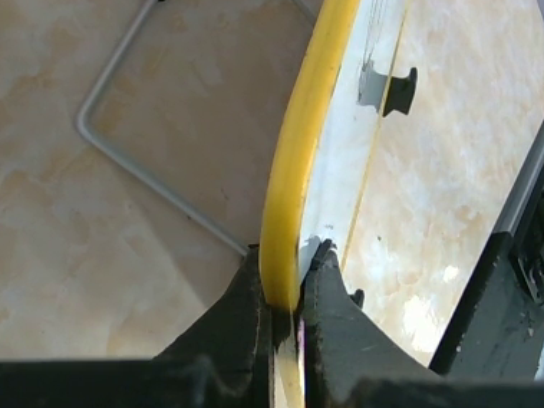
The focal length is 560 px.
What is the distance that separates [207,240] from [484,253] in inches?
12.51

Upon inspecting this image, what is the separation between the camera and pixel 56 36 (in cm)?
21.3

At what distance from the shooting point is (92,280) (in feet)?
0.695

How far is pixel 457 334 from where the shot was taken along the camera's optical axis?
16.65 inches

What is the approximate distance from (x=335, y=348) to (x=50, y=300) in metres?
0.143

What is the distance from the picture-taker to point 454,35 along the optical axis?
487 millimetres

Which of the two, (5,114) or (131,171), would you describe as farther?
(131,171)

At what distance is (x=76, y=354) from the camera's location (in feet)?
0.671

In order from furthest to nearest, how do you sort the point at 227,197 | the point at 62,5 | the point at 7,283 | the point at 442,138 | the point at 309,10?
the point at 442,138
the point at 309,10
the point at 227,197
the point at 62,5
the point at 7,283

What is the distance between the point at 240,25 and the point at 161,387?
27.1 centimetres

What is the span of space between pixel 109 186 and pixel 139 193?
0.046 ft

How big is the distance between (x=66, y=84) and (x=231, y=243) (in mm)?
101

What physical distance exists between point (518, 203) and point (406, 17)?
0.740 feet

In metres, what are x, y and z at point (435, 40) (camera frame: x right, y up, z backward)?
(0.136, 0.135, -0.458)

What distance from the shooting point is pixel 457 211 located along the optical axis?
44.6cm

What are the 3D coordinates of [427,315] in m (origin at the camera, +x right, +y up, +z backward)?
(0.109, -0.078, -0.391)

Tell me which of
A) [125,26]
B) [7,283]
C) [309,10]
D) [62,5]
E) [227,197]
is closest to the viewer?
[7,283]

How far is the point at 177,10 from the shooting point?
25.7cm

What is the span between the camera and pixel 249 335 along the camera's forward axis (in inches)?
3.65

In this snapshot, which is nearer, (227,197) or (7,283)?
(7,283)

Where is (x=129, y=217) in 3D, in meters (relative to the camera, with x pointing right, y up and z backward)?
(-0.057, -0.005, -0.227)

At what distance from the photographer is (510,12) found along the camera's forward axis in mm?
608

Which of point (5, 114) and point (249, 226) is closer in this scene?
point (5, 114)
